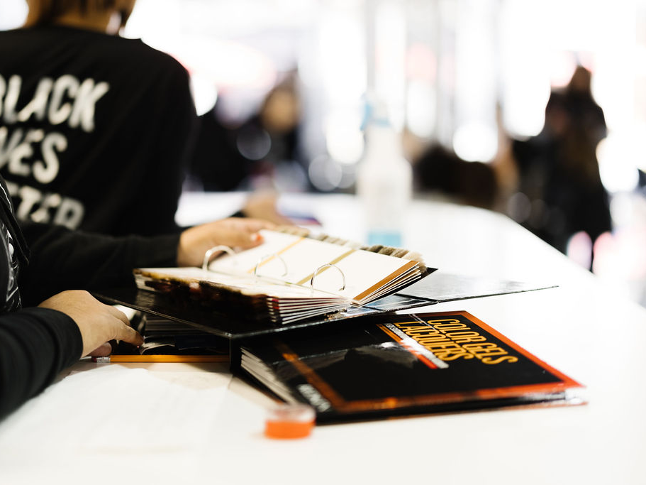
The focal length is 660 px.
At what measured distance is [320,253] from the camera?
78cm

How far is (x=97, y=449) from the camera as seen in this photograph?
0.44 meters

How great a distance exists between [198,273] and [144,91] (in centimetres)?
49

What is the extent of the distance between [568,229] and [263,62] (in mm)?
4938

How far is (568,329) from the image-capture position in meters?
0.75

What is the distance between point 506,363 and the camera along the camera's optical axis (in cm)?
55

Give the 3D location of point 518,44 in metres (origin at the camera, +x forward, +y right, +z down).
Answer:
(7.19, 2.14, -2.16)

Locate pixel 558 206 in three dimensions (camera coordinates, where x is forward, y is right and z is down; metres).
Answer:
(3.27, 1.17, -0.18)

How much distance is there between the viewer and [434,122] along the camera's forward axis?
25.7ft

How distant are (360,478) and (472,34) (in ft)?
25.3

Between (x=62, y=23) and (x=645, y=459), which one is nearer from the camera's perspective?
(x=645, y=459)

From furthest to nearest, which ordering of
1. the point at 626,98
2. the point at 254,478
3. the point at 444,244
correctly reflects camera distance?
the point at 626,98 → the point at 444,244 → the point at 254,478

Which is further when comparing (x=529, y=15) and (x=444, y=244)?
(x=529, y=15)

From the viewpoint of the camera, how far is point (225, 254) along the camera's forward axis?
91cm

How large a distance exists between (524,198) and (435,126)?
3887 millimetres

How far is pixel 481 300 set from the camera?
0.90 metres

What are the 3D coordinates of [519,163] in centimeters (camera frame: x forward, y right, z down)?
(359, 107, -43)

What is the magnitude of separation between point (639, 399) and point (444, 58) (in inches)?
297

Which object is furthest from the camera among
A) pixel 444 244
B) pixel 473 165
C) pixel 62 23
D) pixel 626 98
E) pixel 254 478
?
pixel 626 98

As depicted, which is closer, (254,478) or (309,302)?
(254,478)

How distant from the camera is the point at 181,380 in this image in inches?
22.3

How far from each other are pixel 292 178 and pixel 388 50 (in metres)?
3.20

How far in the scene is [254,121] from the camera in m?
4.97
